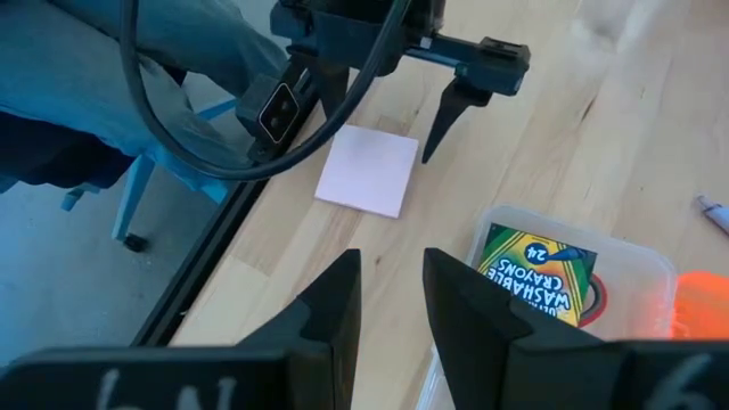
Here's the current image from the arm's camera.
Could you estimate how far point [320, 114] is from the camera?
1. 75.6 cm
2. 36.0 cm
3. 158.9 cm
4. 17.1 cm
2

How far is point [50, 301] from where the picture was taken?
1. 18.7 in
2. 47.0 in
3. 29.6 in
2

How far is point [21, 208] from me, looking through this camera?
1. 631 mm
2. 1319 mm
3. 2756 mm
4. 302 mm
2

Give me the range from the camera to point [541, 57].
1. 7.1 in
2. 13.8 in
2

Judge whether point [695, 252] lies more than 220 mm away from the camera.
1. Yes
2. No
1

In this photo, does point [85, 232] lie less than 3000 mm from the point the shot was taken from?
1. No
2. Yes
2

